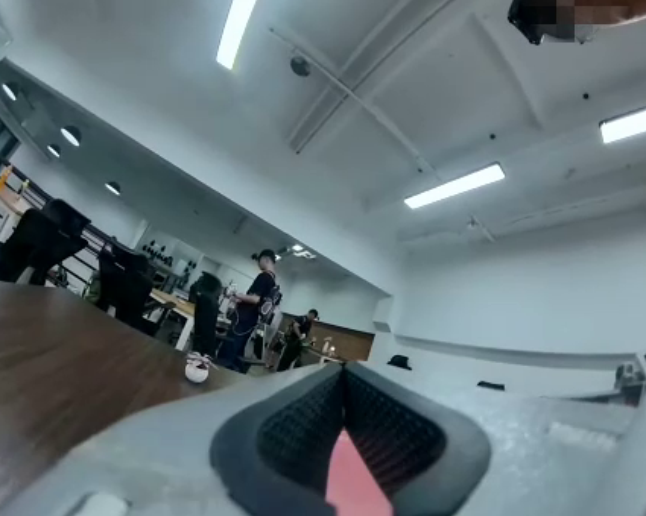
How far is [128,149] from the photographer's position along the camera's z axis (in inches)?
144.30

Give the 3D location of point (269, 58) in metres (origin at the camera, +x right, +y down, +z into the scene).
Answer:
(-0.640, -2.289, 2.061)

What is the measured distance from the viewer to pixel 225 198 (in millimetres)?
2753

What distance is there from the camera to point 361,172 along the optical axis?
10.744ft

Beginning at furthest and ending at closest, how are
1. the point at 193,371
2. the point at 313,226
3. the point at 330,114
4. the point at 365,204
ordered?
the point at 365,204 → the point at 313,226 → the point at 330,114 → the point at 193,371

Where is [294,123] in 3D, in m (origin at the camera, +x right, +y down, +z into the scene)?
(-0.422, -1.893, 2.904)

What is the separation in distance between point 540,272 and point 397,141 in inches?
97.14

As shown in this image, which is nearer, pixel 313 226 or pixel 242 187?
pixel 242 187

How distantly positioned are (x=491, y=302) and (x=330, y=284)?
365.4 cm

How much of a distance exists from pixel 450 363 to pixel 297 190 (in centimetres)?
331.5

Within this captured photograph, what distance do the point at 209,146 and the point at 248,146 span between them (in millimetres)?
541

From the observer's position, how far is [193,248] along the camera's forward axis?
15.174ft

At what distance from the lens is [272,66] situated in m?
2.143

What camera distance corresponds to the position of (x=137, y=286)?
138.0 centimetres

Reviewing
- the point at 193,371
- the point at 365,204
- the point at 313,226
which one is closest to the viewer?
the point at 193,371

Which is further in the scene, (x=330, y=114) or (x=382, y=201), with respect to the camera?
(x=382, y=201)

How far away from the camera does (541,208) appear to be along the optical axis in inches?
86.27

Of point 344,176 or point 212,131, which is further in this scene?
point 344,176

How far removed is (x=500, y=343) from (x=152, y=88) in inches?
223.19

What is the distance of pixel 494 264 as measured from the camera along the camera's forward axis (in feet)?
9.050

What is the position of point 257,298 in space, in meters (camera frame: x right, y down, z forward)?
(-0.689, 0.429, 2.366)

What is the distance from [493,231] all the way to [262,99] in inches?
148.58

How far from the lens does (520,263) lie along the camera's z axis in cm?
245.1
